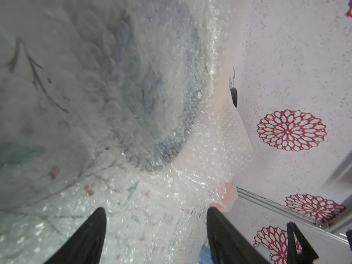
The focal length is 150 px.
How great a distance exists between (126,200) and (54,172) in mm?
77

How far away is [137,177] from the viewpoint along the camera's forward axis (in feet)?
0.502

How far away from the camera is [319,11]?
32.3cm

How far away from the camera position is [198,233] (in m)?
0.418

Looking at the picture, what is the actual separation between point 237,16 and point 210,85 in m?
0.073

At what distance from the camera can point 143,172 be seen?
15.8 cm

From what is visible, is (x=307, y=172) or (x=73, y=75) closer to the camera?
(x=73, y=75)

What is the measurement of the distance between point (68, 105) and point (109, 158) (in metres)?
0.050

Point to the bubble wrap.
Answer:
[163,182]

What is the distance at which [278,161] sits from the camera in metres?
0.631

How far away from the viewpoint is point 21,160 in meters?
0.069

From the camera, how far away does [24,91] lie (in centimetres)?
6.6

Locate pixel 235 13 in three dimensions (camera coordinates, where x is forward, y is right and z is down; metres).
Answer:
(0.166, 0.062, -0.120)

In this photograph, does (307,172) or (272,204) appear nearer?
(307,172)

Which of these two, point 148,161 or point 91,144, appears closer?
point 91,144

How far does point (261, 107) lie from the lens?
1.700ft

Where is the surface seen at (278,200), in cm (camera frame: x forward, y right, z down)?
(78.5, 49.7, 31.5)

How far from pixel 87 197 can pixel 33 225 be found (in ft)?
0.108
